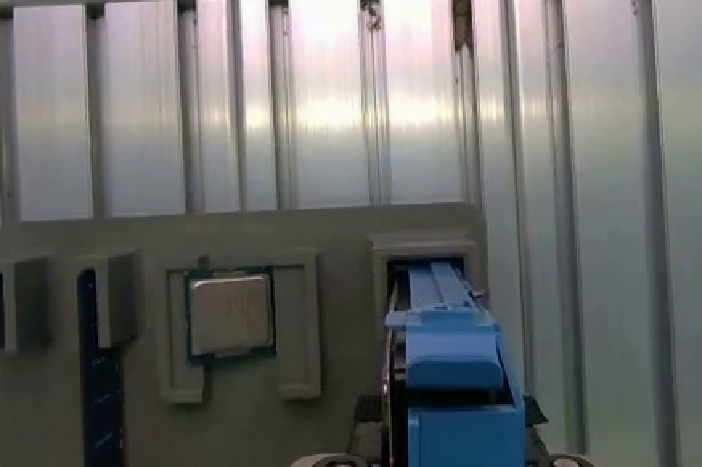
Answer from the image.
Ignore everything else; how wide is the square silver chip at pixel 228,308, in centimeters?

about 3.1 cm

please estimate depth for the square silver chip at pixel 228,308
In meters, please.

about 0.256 m

